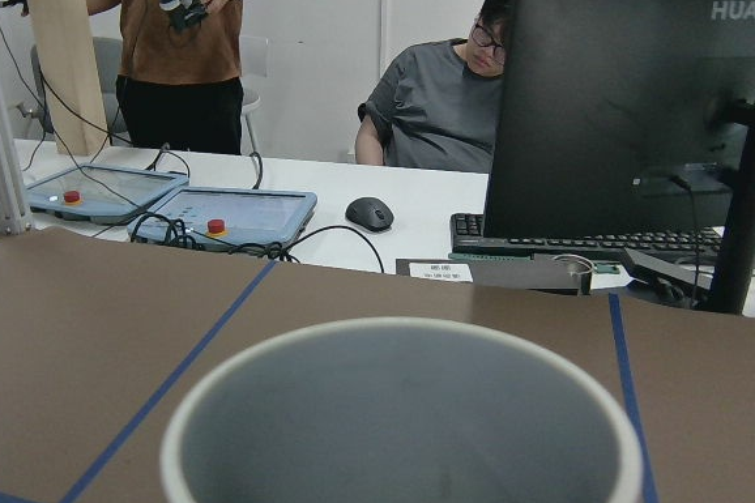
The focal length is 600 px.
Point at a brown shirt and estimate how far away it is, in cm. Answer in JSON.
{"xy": [158, 54], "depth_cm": 176.1}
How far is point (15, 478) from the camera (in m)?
0.452
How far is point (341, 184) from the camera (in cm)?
130.6
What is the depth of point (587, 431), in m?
0.123
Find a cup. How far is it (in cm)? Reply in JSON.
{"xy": [376, 427], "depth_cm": 14.9}
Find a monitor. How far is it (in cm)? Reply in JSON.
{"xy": [631, 62], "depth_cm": 65.4}
